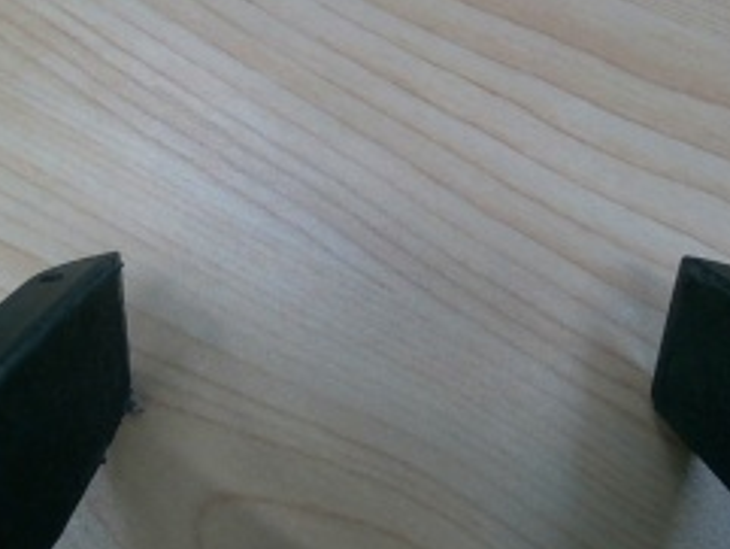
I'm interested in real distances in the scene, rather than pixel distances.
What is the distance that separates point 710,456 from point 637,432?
0.064 ft

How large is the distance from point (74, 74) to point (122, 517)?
0.086 m

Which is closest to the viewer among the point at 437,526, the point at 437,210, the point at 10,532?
the point at 10,532

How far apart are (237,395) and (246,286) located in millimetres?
19

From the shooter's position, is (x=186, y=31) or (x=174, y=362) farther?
(x=186, y=31)

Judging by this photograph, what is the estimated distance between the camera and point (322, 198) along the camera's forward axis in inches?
4.62

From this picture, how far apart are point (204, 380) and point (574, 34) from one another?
102 millimetres

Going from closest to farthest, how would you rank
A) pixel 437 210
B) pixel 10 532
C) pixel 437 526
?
pixel 10 532 → pixel 437 526 → pixel 437 210

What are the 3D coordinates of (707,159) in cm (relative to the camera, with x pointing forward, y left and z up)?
(12.5, -6.3, 2.1)

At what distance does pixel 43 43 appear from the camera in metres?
0.132

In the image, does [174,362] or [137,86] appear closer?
[174,362]

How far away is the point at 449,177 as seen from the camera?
0.121 m

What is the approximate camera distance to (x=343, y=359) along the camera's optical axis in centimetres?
10.4

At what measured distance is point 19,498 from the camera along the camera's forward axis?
2.46 inches

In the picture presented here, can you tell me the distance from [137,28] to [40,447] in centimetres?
9.8

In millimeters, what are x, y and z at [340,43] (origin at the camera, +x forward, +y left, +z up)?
(135, 5, 47)

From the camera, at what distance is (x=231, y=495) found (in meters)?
0.094

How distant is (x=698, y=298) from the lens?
84mm

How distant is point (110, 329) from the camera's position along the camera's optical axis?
0.082m

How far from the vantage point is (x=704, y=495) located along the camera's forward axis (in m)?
0.098

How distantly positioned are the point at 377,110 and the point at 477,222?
0.030 meters

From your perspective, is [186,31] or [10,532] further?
[186,31]

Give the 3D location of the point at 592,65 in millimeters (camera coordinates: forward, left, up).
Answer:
(134, -46, 42)
